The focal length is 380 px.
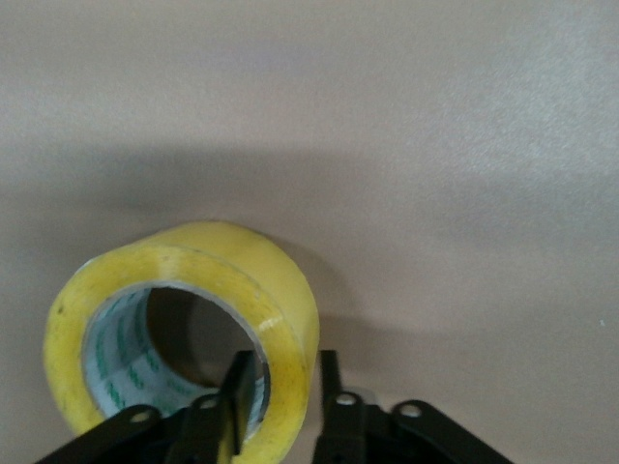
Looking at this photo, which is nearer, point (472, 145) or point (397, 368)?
point (472, 145)

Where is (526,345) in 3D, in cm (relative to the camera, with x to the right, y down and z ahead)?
(10.0, 5.2, 17.2)

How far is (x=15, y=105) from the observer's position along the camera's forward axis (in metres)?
0.18

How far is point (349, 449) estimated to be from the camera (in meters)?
0.09

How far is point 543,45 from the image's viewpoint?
0.488 feet

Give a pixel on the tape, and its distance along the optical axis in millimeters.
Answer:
[193,281], 131 millimeters

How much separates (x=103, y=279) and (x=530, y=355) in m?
0.19

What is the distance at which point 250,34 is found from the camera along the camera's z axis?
0.537 ft

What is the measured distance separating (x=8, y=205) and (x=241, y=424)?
17.3cm

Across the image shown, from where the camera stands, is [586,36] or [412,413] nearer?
[412,413]

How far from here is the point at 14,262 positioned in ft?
0.67

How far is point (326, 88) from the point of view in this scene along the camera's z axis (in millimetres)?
163

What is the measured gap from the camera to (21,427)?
222 millimetres

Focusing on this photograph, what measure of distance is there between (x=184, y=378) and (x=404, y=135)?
16.5cm

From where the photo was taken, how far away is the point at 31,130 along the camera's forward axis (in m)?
0.19

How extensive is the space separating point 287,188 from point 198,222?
4.6 centimetres

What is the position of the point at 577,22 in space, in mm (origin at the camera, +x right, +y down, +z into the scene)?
(104, -83, 146)

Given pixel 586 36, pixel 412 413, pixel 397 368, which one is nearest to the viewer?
pixel 412 413
